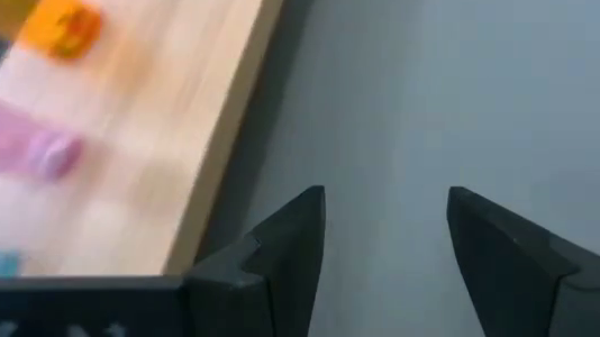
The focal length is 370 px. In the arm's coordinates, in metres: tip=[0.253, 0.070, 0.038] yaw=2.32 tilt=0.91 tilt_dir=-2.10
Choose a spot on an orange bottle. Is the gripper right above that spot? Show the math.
Orange bottle: pixel (61, 24)
Going straight down, the gripper lands at: (415, 233)
Error right in the image ≈ -0.165 m
Error up in the image ≈ 0.107 m
Image right, in the arm's axes = (cos(yaw), sin(yaw)) = (cos(2.32), sin(2.32)) = (-0.681, 0.732)
Image up, in the arm's axes = (-sin(yaw), cos(yaw)) = (-0.732, -0.681)
Move = error right × image right + error up × image up = -0.165 × (-0.681, 0.732) + 0.107 × (-0.732, -0.681) = (0.034, -0.194) m
Goal = tip + move = (0.253, 0.070) + (0.034, -0.194) = (0.287, -0.124) m
Distance to move = √(0.034² + (-0.194)²) = 0.197 m
Lined up (within 0.02 m)? 0.197 ≥ 0.02, so no
